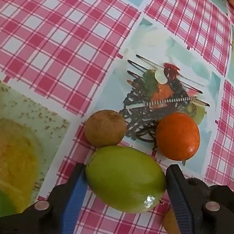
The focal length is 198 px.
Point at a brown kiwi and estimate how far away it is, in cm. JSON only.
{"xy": [104, 127], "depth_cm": 12.0}
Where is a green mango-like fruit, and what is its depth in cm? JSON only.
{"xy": [125, 179], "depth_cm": 10.2}
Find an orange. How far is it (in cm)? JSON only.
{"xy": [177, 135], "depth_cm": 13.3}
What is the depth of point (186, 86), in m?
0.183
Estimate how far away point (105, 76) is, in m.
0.150
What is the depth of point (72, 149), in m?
0.128
